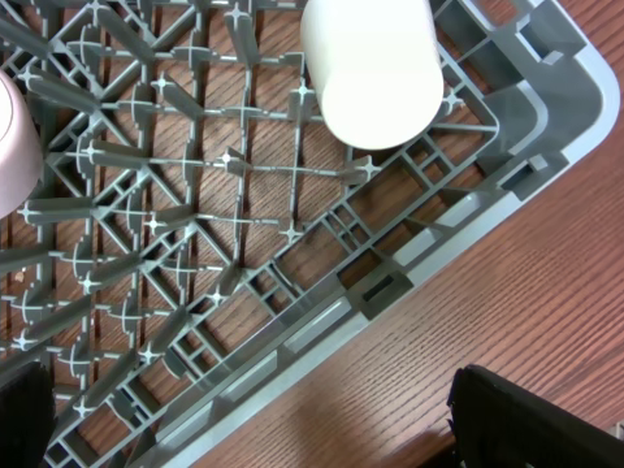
Question: The grey dish rack at pixel (x=529, y=109) closer than 4 inches to the fingertips?
Answer: No.

